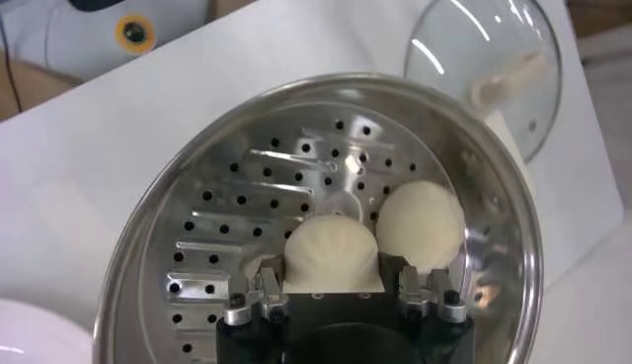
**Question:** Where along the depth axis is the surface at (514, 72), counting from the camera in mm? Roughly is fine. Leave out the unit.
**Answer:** 417

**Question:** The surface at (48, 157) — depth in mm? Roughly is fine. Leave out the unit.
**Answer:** 326

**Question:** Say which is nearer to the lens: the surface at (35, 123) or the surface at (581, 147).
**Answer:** surface at (35, 123)

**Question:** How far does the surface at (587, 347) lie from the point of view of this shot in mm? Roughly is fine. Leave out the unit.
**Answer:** 457

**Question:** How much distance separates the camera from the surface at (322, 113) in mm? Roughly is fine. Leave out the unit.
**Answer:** 252

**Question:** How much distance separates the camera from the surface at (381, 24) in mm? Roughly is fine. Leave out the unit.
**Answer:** 423

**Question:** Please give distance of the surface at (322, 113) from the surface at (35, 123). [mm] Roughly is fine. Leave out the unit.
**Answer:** 292

